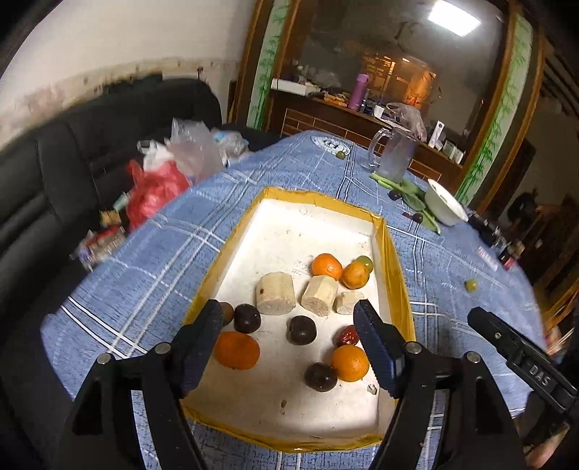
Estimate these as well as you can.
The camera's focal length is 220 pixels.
How far is the spot at pixel (222, 96) from the spot at pixel (411, 171)?
A: 88.3 inches
B: 55.0 inches
B
Find the distance between the spot at pixel (104, 290) and the camera.
A: 6.4 inches
B: 12.4 inches
A
Please compute the straight-line distance between the spot at pixel (104, 290) and the spot at pixel (406, 256).
A: 11.0 inches
B: 7.4 inches
C: 16.4 inches
C
Find which of the spot at pixel (406, 256) and the spot at pixel (411, 171) lies farther from the camera.
A: the spot at pixel (406, 256)
B: the spot at pixel (411, 171)
B
Looking at this photo, is the spot at pixel (295, 99) farther from the camera than the spot at pixel (222, 96)?
A: No
B: Yes
A
What distance separates the spot at pixel (351, 199) from the spot at pixel (275, 110)?
A: 297.3 inches
B: 82.3 inches
C: 43.3 inches
D: 156.4 inches
C
How far is the spot at pixel (351, 199) from where the picture was taken?
A: 16.0 inches
B: 10.1 inches
A
please estimate depth for the spot at pixel (275, 110)
A: 74.3 inches
B: 47.2 inches
B
